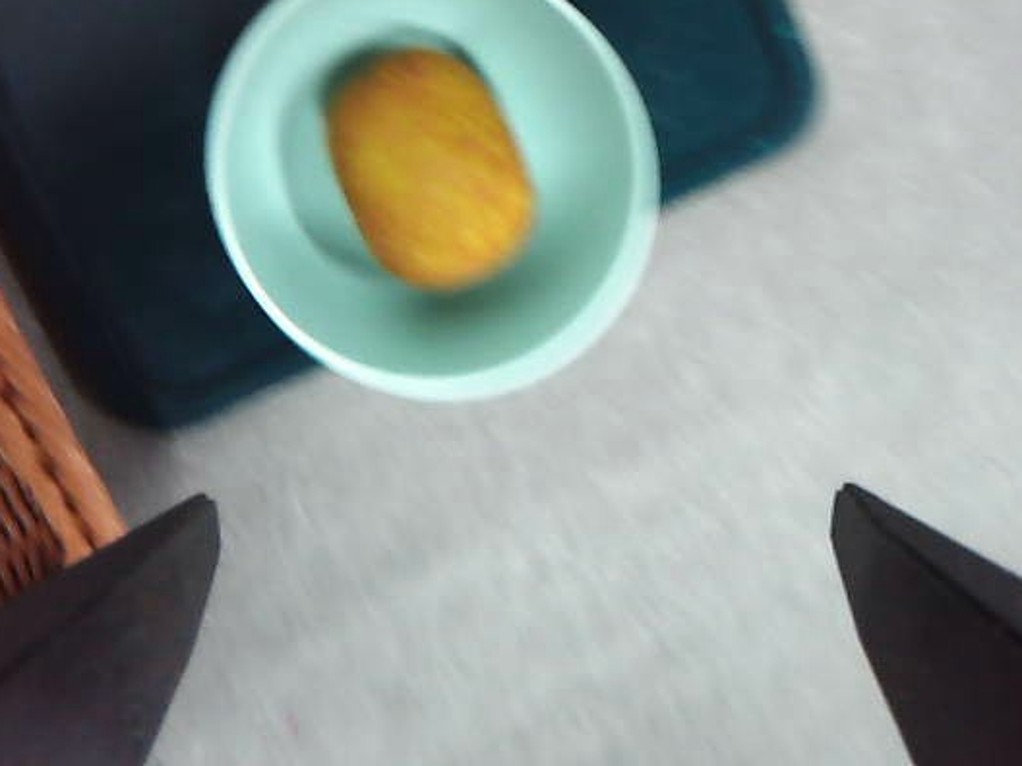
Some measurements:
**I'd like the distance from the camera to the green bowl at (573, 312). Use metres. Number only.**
0.262

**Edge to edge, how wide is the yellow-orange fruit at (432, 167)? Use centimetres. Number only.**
5.3

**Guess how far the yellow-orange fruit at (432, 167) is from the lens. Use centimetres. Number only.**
25.6

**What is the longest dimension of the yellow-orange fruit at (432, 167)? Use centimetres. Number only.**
7.5

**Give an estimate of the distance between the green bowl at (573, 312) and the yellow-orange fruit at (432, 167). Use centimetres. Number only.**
6.0

